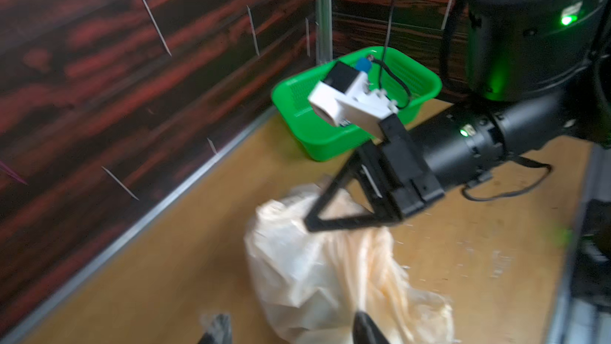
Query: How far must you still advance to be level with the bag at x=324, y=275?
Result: around 9.4 centimeters
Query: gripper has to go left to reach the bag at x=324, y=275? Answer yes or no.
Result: no
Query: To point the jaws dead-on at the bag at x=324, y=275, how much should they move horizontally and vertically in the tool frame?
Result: 3.1 centimeters right; 7.3 centimeters down
